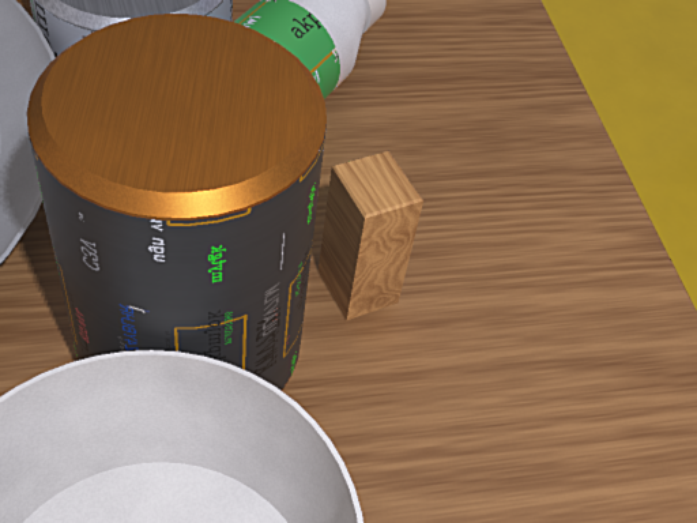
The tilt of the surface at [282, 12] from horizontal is 2°.
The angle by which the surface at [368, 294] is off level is 90°.
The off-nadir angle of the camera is 39°.
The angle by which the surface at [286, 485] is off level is 83°.
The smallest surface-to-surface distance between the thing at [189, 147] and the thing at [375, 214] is 16 mm.
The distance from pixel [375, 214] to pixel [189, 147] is 82 mm.
